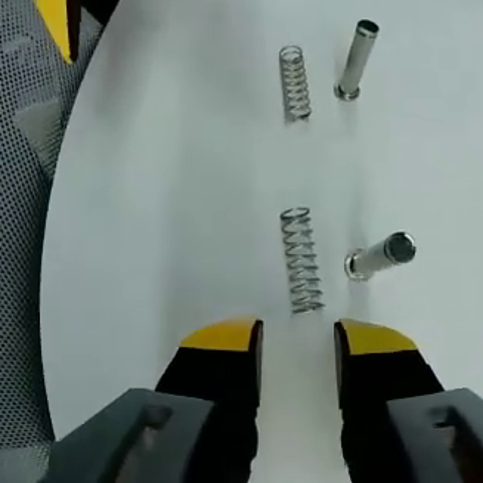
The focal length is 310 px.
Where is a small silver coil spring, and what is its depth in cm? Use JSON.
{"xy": [305, 281], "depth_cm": 14.9}
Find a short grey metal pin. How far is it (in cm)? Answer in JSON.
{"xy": [367, 30], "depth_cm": 14.6}
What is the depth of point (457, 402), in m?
0.052
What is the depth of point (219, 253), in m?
0.152
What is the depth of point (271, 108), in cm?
18.8
